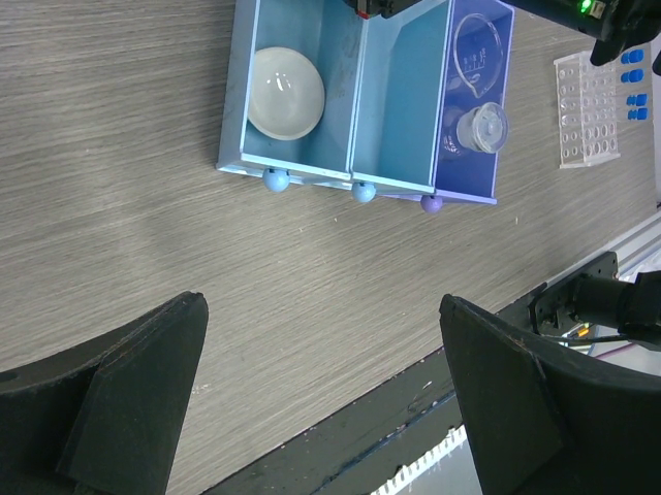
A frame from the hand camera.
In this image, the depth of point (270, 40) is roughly 30.9 centimeters.
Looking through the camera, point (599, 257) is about 58.1 centimeters away.
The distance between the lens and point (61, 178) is 25.4 centimeters.
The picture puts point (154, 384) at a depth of 10.3 centimeters.
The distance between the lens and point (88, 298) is 26.8 centimeters.
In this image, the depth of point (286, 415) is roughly 35.3 centimeters.
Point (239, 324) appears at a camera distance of 32.3 centimeters.
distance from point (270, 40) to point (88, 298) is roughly 22.8 centimeters
